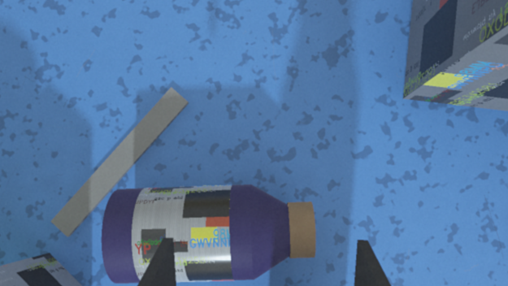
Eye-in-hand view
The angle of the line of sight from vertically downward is 7°.
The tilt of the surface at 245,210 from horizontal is 28°.
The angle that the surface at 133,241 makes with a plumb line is 87°.
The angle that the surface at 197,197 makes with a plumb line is 40°.
